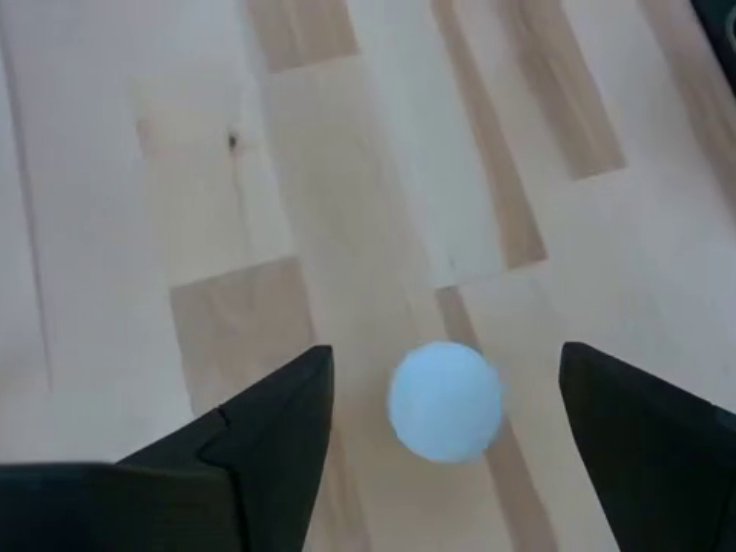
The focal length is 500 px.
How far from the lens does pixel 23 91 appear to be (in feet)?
0.649

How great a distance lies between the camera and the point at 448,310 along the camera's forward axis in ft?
0.574

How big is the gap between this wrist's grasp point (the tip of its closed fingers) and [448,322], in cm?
6.7

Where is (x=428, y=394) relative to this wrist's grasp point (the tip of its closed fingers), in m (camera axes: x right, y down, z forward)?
(-0.004, 0.006, 0.002)

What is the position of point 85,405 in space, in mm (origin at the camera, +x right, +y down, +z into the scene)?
(-94, 43, 171)

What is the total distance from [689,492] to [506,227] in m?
0.127

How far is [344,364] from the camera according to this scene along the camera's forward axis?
0.172m

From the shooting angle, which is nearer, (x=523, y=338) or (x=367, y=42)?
(x=523, y=338)

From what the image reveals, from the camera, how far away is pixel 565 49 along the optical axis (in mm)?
197

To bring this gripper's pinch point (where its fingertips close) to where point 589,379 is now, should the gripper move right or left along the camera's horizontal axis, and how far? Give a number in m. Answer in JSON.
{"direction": "right", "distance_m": 0.024}

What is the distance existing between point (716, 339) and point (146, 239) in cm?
20.9

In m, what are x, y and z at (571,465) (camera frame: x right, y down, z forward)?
(0.069, 0.064, 0.162)

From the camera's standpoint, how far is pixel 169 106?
0.195 metres

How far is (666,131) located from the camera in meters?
0.188

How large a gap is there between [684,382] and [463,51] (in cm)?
15.1

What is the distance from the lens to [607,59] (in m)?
0.196

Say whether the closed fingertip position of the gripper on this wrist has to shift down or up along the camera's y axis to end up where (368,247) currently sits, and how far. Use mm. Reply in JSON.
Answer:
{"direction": "up", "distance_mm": 30}

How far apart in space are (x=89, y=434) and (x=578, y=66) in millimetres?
226

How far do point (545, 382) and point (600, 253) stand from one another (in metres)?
0.052

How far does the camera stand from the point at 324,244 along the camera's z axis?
0.181 metres

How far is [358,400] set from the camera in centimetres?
16.9

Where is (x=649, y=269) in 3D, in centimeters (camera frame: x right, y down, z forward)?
(10.4, -0.3, 17.6)

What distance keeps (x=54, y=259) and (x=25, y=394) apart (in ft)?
0.153

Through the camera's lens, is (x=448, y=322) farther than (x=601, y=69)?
No
